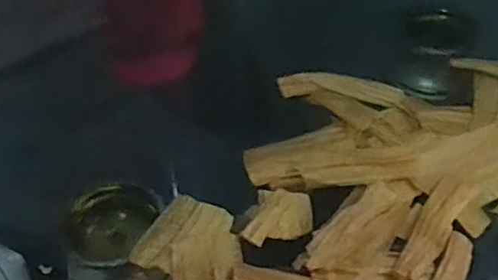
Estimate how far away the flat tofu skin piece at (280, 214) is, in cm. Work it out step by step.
Edges: (240, 231), (311, 231)
True size ≈ 4.7 cm
Size in pixels = 311 − 240 = 71 px
Focal length ≈ 610 px
Depth = focal length × true size ÷ size in pixels = 610 × 4.7 ÷ 71 = 40.4 cm
